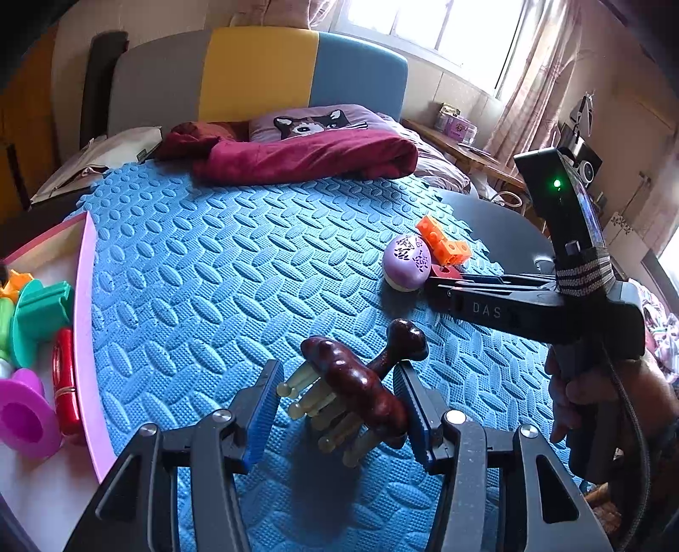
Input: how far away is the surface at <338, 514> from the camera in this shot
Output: 95mm.
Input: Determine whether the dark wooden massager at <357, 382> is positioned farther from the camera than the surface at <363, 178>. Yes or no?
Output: no
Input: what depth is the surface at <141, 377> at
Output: Estimated at 114mm.
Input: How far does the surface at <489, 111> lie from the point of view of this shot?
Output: The camera is 1081mm from the surface at <489, 111>.
